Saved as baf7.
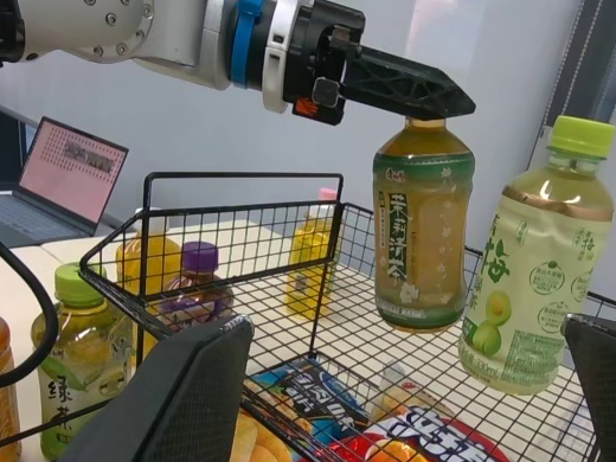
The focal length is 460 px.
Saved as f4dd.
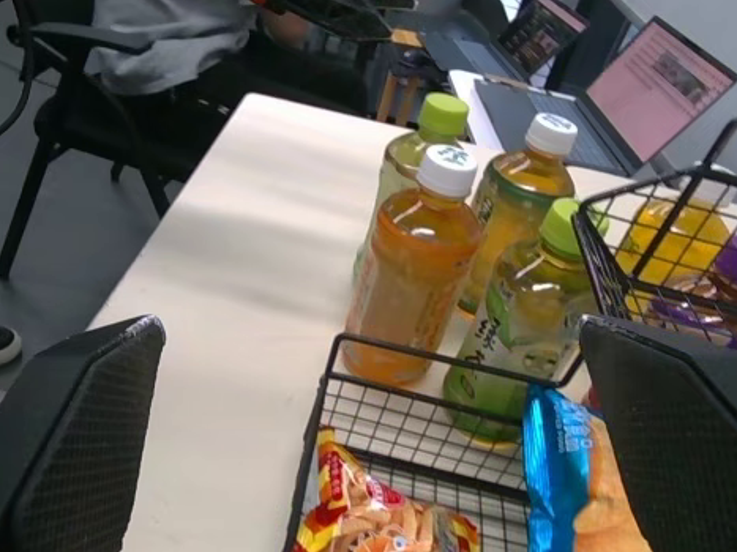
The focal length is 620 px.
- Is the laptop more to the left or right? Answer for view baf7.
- left
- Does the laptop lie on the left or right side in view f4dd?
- right
